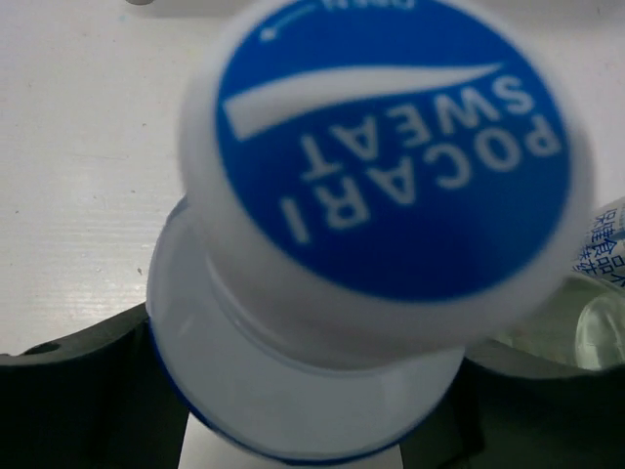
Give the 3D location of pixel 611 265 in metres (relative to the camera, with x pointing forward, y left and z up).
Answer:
(0.156, -0.124, -0.012)

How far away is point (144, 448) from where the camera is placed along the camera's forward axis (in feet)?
0.269

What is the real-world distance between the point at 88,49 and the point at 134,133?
0.250 ft

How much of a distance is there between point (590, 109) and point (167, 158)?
0.339 m

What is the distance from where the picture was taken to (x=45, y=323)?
0.204 metres

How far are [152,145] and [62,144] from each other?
0.178ft

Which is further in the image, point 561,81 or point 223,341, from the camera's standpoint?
point 561,81

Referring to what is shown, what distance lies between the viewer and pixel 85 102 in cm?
25.0

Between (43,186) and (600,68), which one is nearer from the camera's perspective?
(43,186)

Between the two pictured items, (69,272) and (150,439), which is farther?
(69,272)

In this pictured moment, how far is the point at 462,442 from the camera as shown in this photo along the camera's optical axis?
0.065m

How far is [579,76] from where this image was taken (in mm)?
327

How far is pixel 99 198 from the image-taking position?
23.0cm

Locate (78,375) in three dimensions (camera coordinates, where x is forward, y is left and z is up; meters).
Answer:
(0.059, 0.036, -0.022)

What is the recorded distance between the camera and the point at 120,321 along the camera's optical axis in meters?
0.095

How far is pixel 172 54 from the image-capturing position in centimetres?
27.2

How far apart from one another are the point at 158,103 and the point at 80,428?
240 mm
